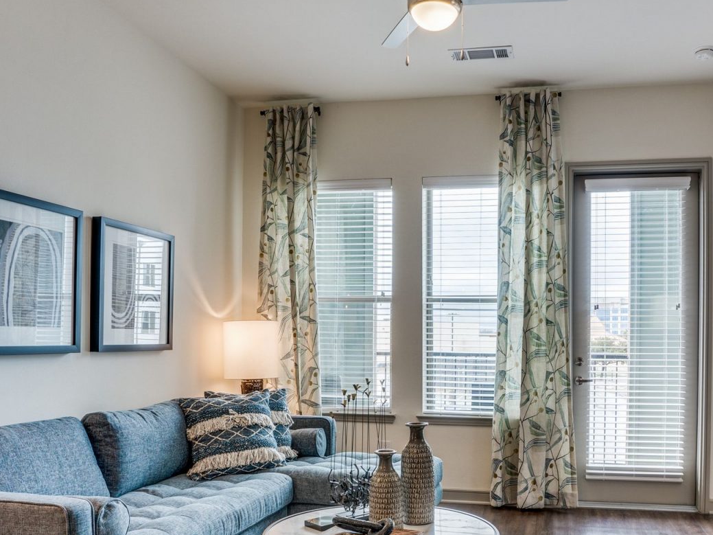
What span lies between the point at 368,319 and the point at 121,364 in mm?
1836

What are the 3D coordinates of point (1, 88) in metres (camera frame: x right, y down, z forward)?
(-1.49, -0.74, 3.24)

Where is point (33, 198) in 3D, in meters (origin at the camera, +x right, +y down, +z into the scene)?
(-1.44, -0.29, 3.38)

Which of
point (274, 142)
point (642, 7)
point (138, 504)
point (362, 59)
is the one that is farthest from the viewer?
point (274, 142)

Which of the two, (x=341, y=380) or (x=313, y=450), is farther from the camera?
(x=341, y=380)

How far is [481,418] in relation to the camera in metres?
4.85

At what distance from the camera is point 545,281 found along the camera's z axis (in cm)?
473

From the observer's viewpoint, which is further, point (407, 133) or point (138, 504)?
point (407, 133)

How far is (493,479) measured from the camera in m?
4.72

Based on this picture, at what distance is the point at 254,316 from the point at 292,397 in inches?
27.1

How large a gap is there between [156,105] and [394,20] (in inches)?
59.1

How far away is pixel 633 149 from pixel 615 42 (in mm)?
902

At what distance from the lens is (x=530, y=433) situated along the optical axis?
4.61m

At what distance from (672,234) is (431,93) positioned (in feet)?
6.40

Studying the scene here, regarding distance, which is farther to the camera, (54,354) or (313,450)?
(313,450)

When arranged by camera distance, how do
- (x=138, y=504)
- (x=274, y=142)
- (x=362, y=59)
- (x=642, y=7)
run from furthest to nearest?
(x=274, y=142), (x=362, y=59), (x=642, y=7), (x=138, y=504)

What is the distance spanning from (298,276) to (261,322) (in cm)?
59

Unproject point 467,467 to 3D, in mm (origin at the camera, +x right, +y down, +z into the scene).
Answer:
(801, 1433, 4864)

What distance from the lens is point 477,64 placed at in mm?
4555

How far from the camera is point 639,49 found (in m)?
4.22

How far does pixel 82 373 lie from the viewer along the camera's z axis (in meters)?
3.67

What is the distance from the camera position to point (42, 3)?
3.53 m

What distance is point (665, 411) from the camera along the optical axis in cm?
462
